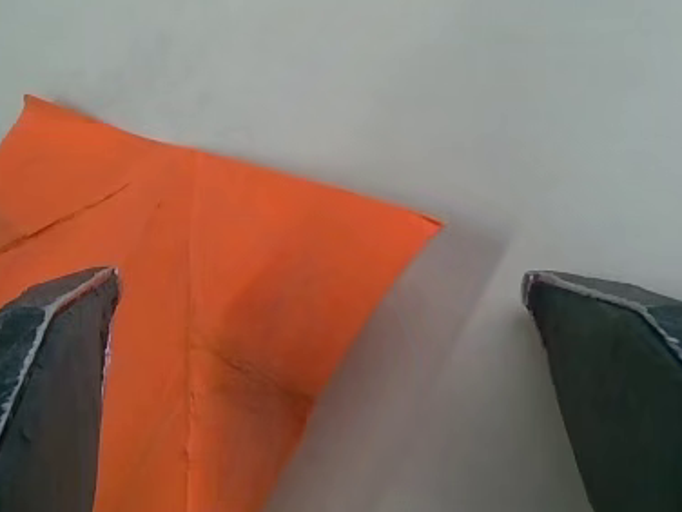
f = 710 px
<question>Looking at this photo, what's the depth of the surface at (229, 178), in centimeters? Return JSON.</question>
<answer>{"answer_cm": 14.5}</answer>
<question>what depth is the surface at (131, 195) at
Use centimeters. Return JSON.</question>
<answer>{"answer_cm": 15.9}</answer>
<question>Verify: the surface at (222, 189) has smaller depth from the camera than the surface at (360, 354). Return JSON.</question>
<answer>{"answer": false}</answer>
<question>Who's farther from the camera here, the surface at (278, 452) or the surface at (138, 53)? Return JSON.</question>
<answer>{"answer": "surface at (138, 53)"}</answer>
